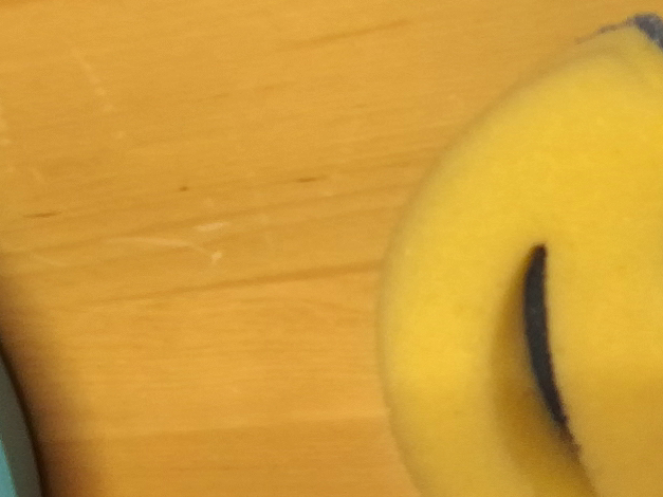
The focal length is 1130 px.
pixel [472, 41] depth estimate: 24 cm.
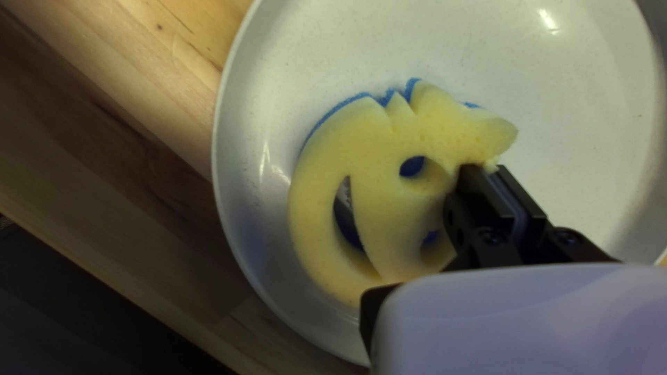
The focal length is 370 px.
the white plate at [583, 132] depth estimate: 20 cm.
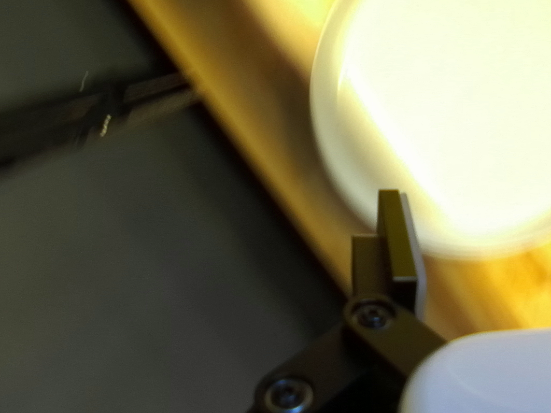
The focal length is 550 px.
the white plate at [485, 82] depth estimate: 41 cm.
